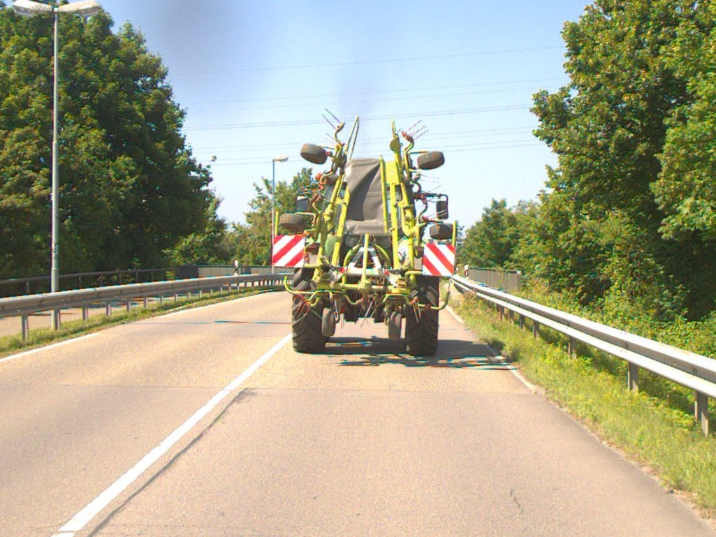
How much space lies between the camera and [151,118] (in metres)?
48.6

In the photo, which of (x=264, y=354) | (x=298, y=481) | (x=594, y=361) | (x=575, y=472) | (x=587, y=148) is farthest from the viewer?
(x=587, y=148)

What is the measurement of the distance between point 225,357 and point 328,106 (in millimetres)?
3872

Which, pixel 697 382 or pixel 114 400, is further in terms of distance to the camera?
pixel 114 400

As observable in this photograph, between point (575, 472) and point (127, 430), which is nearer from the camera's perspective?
point (575, 472)

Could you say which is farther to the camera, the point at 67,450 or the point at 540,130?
the point at 540,130

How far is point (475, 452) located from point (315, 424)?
1932mm

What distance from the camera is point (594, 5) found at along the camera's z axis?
26.5m

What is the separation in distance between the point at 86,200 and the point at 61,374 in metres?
27.3

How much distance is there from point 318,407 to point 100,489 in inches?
164

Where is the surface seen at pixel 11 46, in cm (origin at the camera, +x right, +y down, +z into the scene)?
(-1349, -825, 4433)

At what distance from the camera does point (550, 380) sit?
13812mm

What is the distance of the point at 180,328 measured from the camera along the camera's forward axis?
23.3 meters

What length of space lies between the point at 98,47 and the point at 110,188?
8.76 m

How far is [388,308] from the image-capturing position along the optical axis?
1743 centimetres

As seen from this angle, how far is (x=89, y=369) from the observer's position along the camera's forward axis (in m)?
14.9

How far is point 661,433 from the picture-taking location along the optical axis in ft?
30.0

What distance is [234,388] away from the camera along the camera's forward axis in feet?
42.8

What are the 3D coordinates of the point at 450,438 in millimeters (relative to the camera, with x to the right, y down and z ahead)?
(791, 1391, 9660)

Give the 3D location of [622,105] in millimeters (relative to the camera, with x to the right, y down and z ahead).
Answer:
(5946, -3514, 25189)

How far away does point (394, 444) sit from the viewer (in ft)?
30.7

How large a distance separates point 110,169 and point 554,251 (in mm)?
16405

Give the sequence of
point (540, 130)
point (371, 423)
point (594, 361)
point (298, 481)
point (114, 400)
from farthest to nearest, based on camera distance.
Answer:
point (540, 130) > point (594, 361) > point (114, 400) > point (371, 423) > point (298, 481)
